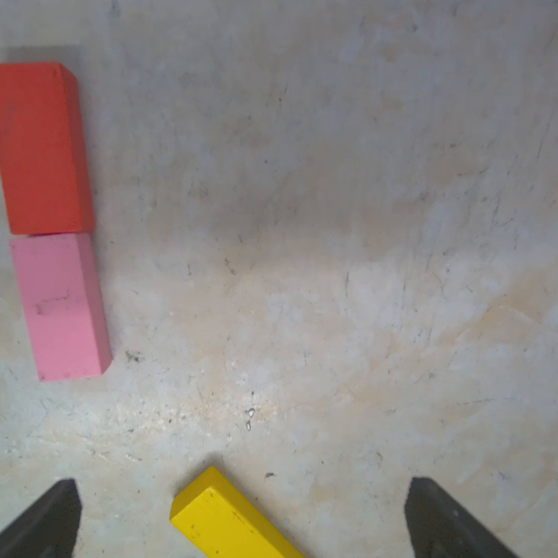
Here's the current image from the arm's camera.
(1) How far does the hand have to reach forward to get level with the pink block at <59, 307>?
Solution: 6.4 cm
(2) How far does the hand have to reach forward to get level with the red block at <38, 148>?
Solution: 7.9 cm
(3) how much do i slide the jaws over and up or down so they're lined up on the red block at <38, 148>
Solution: left by 8.2 cm; up by 7.1 cm
(4) Q: lateral offset of the pink block at <59, 307> from the end effector's fingertips.
Solution: left by 8.1 cm
